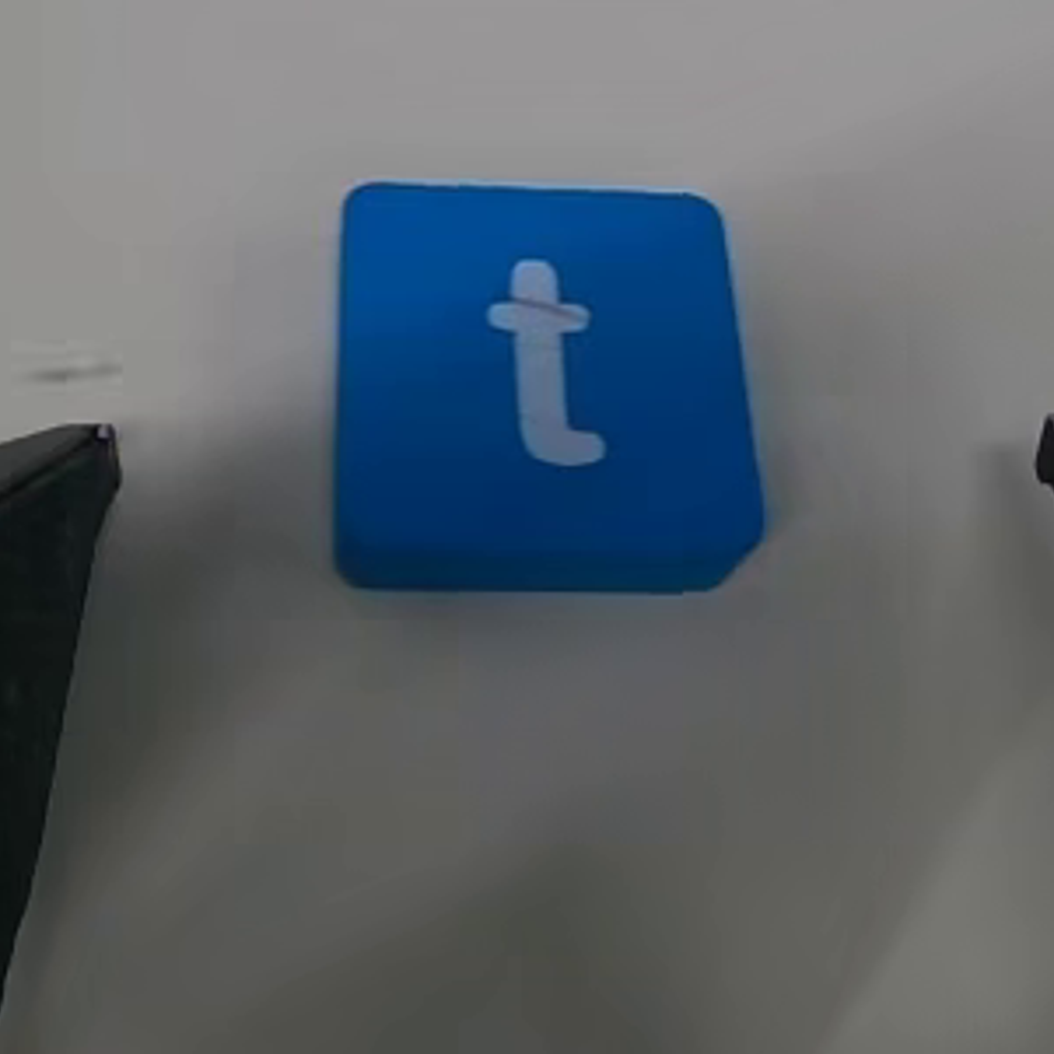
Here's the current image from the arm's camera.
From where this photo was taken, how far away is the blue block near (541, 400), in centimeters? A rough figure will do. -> 11 centimeters
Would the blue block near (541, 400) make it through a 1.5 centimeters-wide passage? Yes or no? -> no
